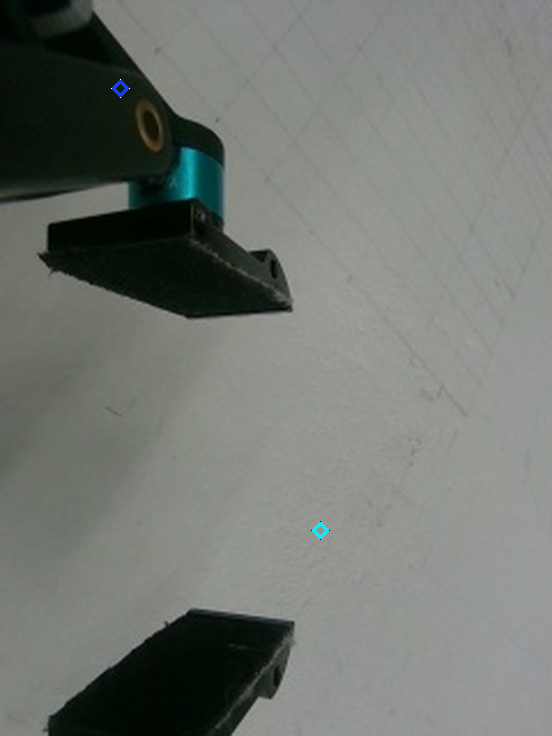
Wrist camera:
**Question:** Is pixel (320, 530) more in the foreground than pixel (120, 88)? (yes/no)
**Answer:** no

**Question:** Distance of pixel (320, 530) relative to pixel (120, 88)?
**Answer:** 15.3cm

